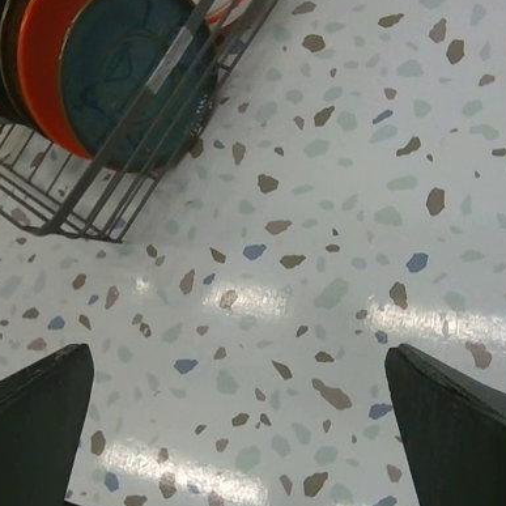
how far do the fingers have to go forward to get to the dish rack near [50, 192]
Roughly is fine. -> Around 308mm
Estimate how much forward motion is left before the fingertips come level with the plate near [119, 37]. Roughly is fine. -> Around 290mm
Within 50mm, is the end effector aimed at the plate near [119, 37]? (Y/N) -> N
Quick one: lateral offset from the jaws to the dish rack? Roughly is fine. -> Left: 183mm
